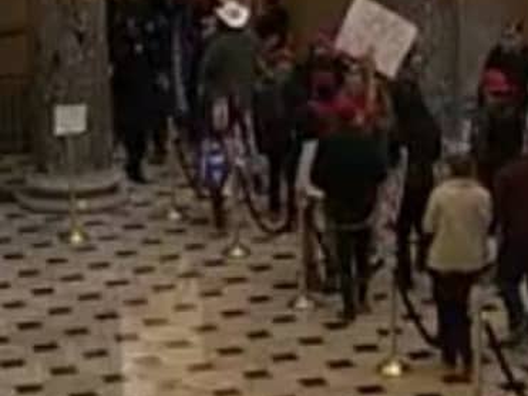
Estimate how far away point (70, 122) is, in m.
15.711
